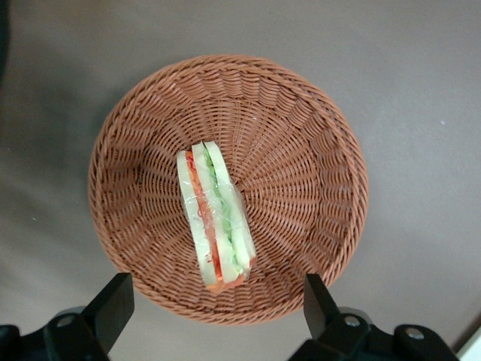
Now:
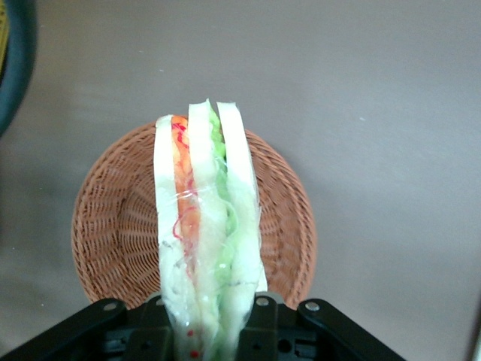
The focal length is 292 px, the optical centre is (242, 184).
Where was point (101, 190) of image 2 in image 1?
[136, 116]
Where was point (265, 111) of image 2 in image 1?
[344, 81]
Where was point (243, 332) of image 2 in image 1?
on the gripper
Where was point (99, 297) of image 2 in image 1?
[110, 235]
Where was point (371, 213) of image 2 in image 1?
[411, 220]
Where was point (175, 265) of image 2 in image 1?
moved
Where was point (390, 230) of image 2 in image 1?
[421, 241]
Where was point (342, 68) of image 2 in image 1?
[446, 58]
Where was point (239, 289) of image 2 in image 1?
moved
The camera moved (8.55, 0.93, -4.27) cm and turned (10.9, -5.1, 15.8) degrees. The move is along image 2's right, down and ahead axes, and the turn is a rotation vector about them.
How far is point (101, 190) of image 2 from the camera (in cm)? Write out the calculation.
In image 1: (136, 116)
Lens distortion: small
Corrected for the turn = (136, 116) rotated by (-10.9, 5.1, -15.8) degrees = (160, 199)
Parallax in x = 160 - 101 = 59 px
Pixels from centre = 160 - 242 = -82 px
Depth = (focal length * move right - pixels from centre * move ahead) / parallax = (292 * 8.55 - (-82) * (-4.27)) / 59 = (2496.6 - 350.14) / 59 = 2146.46 / 59 = 36.4 cm
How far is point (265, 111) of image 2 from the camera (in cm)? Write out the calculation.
In image 1: (344, 81)
Lens distortion: small
Corrected for the turn = (344, 81) rotated by (-10.9, 5.1, -15.8) degrees = (343, 111)
Parallax in x = 343 - 265 = 78 px
Pixels from centre = 343 - 242 = 101 px
Depth = (focal length * move right - pixels from centre * move ahead) / parallax = (292 * 8.55 - 101 * (-4.27)) / 78 = (2496.6 - (-431.27)) / 78 = 2927.87 / 78 = 37.5 cm
